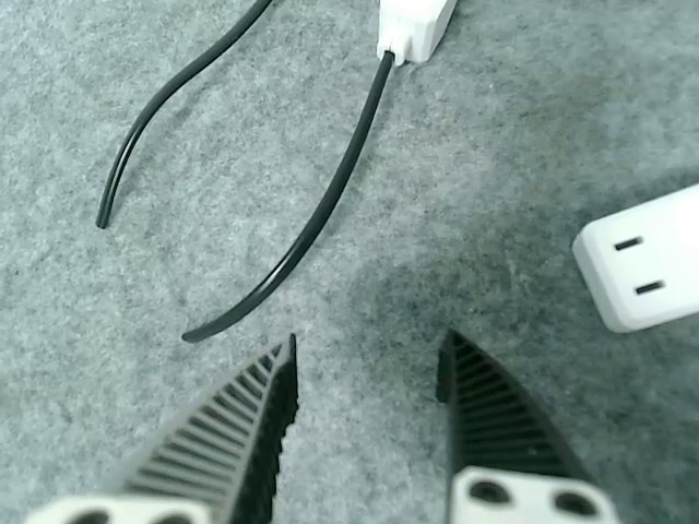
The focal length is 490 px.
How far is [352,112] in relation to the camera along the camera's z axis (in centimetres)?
17.7

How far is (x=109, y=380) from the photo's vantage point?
0.181m

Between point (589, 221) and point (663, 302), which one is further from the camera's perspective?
point (589, 221)

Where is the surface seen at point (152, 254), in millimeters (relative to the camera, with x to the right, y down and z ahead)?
(-74, -3, 187)

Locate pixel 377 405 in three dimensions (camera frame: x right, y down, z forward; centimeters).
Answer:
(1.0, 4.4, 15.4)

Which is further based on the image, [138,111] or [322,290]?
[138,111]

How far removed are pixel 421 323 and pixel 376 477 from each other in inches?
1.91

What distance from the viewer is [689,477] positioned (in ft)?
0.421

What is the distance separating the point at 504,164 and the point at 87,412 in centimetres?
17.1

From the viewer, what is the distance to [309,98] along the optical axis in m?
0.183

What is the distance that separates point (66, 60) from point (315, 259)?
155mm

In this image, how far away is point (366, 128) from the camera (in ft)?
0.512

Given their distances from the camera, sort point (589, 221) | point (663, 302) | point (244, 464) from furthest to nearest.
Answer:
point (589, 221) > point (663, 302) > point (244, 464)

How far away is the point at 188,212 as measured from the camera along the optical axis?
0.186 metres

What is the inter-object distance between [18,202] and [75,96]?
0.052 metres

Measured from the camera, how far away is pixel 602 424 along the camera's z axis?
0.137 m

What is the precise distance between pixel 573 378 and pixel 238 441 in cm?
9.8

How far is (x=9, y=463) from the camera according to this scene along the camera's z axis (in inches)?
7.35

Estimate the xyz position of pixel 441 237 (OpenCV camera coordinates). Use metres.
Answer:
(0.031, -0.008, 0.159)

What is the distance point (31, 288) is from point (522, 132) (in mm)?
196

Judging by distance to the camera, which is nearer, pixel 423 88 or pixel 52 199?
pixel 423 88

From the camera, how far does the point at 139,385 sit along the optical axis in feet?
0.584

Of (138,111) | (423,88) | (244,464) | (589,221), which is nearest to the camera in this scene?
(244,464)
